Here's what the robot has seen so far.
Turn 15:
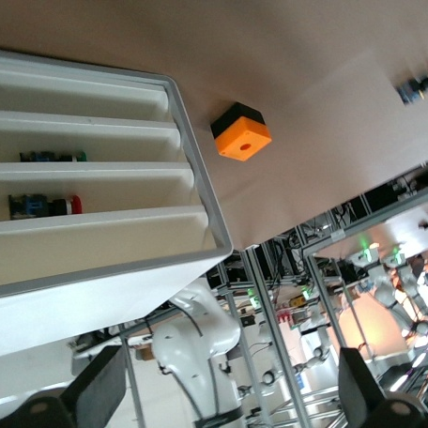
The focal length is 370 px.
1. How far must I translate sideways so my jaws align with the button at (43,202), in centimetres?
left: 24.4 centimetres
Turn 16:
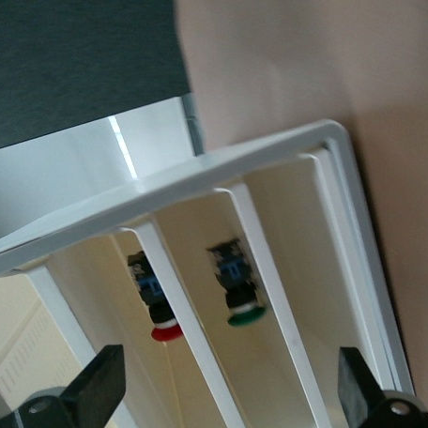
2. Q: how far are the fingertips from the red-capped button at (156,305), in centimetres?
16.4 centimetres
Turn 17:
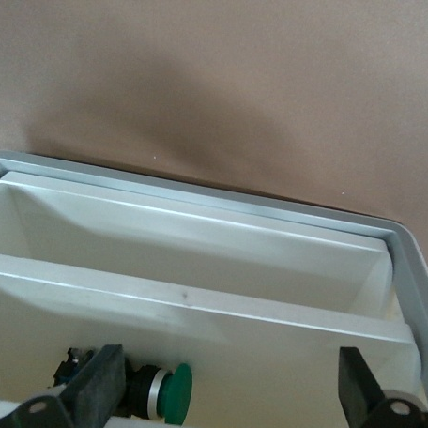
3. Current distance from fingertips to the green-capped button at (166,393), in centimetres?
6.7 centimetres
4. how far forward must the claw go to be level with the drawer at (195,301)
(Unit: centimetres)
1.8 centimetres
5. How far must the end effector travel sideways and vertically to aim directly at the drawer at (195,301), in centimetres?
left: 1.9 centimetres, up: 2.5 centimetres
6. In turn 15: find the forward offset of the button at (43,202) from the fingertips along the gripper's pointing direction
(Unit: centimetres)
27.7 centimetres
